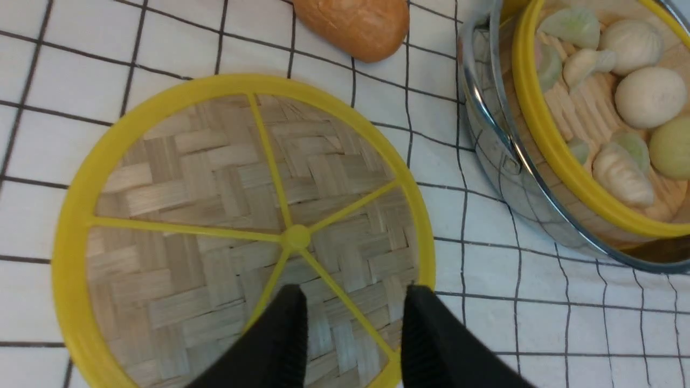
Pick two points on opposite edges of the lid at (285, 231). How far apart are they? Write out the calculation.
Actual size ≈ 21.2 cm
Opposite edges: (56, 231), (432, 231)
Size in pixels = 432 − 56 = 376 px
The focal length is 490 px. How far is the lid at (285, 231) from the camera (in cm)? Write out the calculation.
Depth = focal length × actual size / size in pixels = 490 × 21.2 / 376 = 27.6 cm
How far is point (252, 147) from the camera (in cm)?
27.3
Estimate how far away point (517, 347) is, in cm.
34.9
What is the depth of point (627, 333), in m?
0.398
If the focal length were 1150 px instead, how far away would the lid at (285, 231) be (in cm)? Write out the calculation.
Depth = focal length × actual size / size in pixels = 1150 × 21.2 / 376 = 64.8 cm
